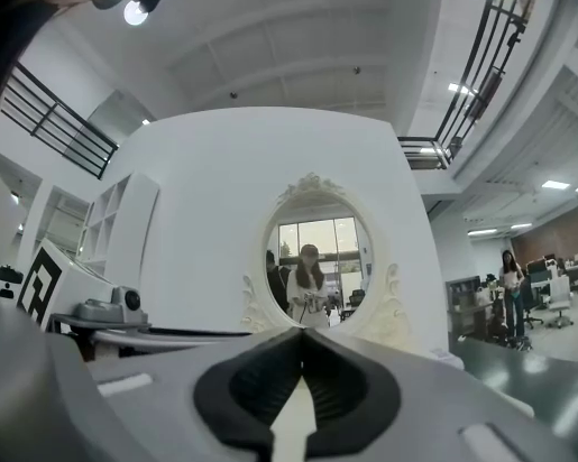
I want to know how far the spot at pixel (158, 317) is from the camera.
Approximately 79.0 cm.
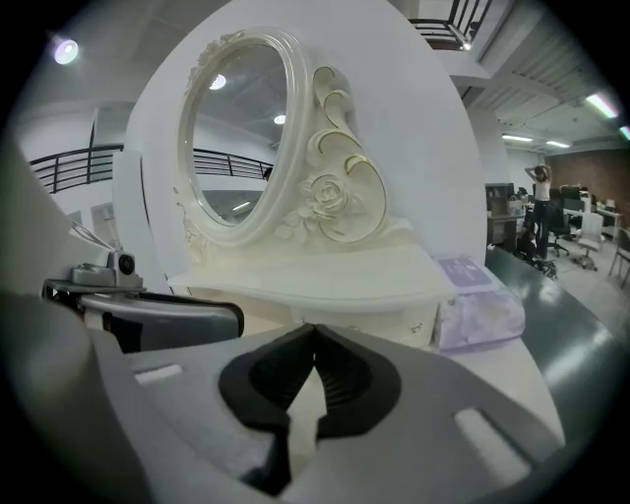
I want to know how far the spot at pixel (331, 183) is from the camera.
Approximately 20.9 cm.
